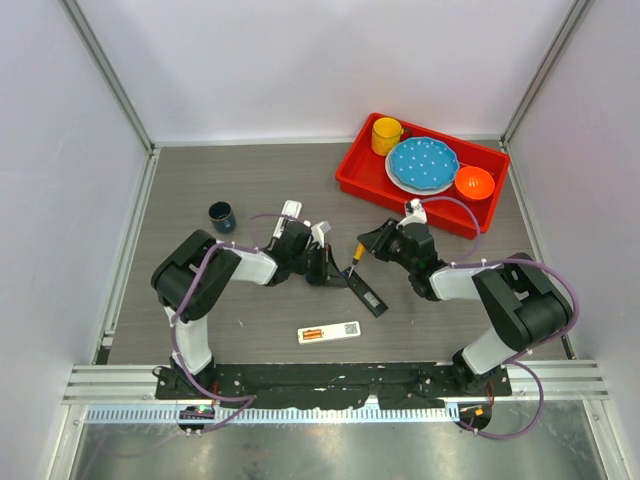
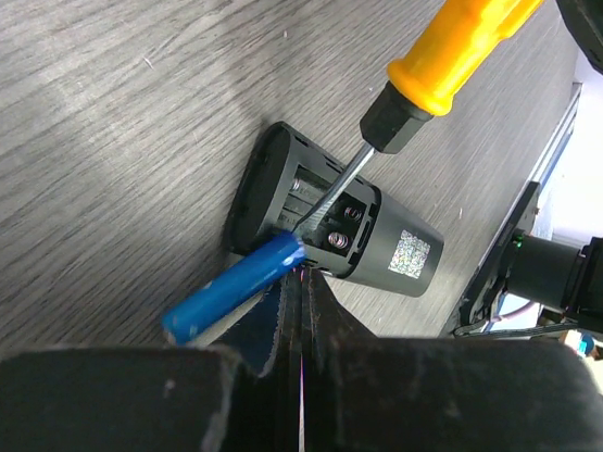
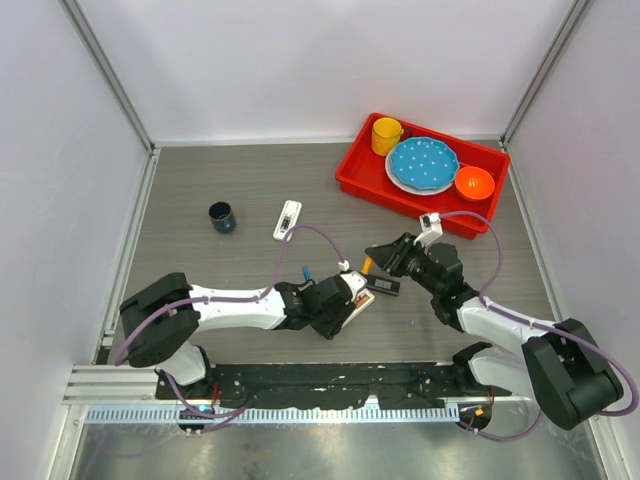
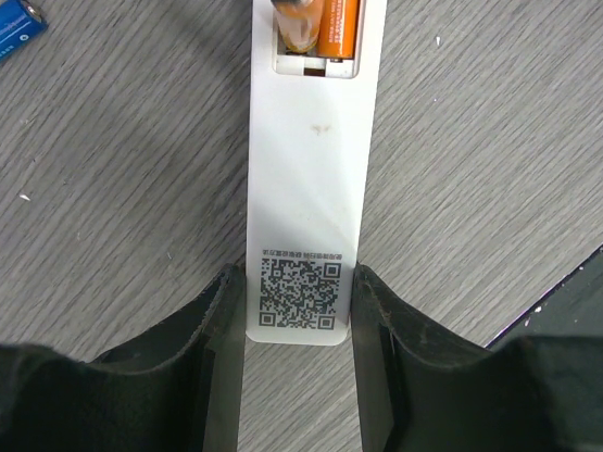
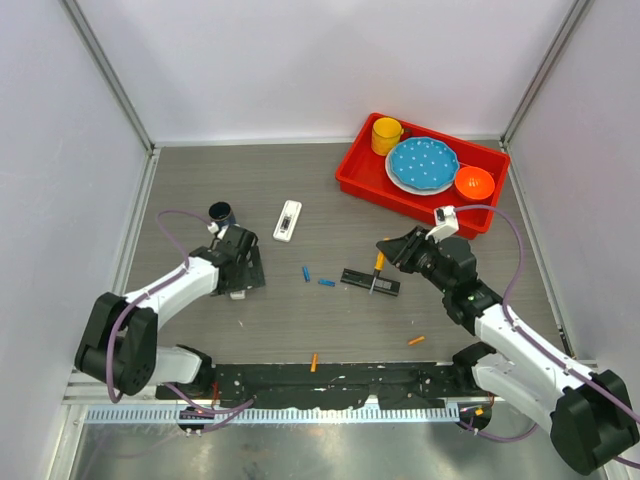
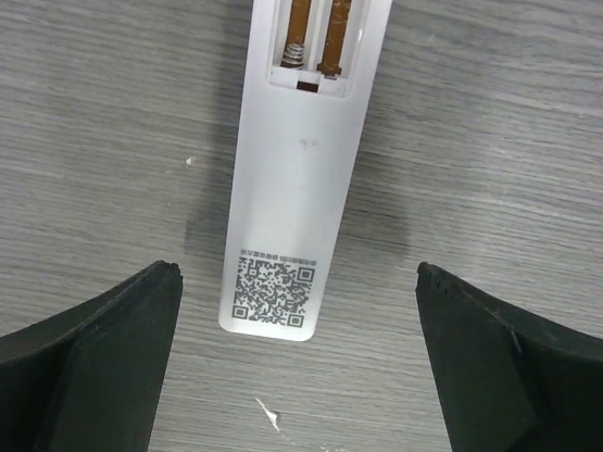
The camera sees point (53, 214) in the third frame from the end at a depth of 6 inches.
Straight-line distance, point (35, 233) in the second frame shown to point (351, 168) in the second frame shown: 3 inches.
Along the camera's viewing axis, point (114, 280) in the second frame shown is 4 inches out.
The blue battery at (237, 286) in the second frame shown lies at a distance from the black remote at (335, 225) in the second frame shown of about 2 inches.
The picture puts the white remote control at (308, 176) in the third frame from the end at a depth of 5 inches.
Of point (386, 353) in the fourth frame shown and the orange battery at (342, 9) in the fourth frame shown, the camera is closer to point (386, 353) in the fourth frame shown.
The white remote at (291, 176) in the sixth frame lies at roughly 5 inches from the camera.
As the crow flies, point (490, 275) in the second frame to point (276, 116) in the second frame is 13 inches.
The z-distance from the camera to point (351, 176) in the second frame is 5 inches.
